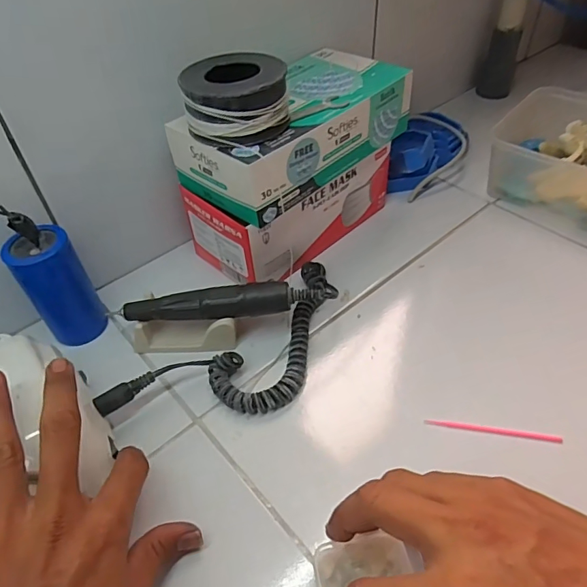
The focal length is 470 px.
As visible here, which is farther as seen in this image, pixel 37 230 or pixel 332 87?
pixel 332 87

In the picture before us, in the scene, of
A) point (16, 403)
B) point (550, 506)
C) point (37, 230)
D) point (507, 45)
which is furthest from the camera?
point (507, 45)

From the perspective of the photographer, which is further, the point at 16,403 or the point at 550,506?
the point at 16,403

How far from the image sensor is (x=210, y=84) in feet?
1.156

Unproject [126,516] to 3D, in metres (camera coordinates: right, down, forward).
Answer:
(-0.090, 0.120, 0.252)

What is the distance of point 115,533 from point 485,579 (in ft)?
0.586

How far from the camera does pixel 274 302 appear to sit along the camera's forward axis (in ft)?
1.270

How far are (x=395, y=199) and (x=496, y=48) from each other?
306mm

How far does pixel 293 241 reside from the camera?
1.426ft

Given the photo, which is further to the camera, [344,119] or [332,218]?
[332,218]

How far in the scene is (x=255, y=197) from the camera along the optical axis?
364 mm

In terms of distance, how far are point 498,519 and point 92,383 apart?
0.311 meters

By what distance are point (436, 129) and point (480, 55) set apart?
0.613 ft

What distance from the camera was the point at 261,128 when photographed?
0.357 metres

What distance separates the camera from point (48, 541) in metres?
0.224

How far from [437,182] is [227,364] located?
34.9 centimetres

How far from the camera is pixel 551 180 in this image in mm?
498

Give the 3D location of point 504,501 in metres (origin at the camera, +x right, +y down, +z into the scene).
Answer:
(0.104, 0.102, 0.229)

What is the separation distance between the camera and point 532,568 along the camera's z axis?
0.640 feet

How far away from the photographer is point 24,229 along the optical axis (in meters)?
0.352

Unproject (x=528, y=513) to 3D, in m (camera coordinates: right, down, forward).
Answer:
(0.111, 0.104, 0.221)

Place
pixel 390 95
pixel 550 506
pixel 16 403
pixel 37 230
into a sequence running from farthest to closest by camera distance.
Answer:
pixel 390 95
pixel 37 230
pixel 16 403
pixel 550 506

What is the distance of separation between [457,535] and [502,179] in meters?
0.429
